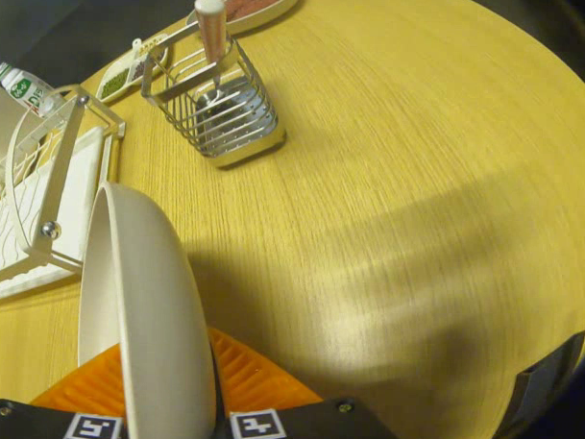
1. Which is nearest the camera out of the spot at pixel [136, 435] and the spot at pixel [393, 330]?
spot at pixel [136, 435]
2. Please tell me the depth of the spot at pixel [48, 256] as seen from the camera. Answer in mm.
182
3. So how far away from us is the spot at pixel [235, 399] in this picture? Answer in mm.
83
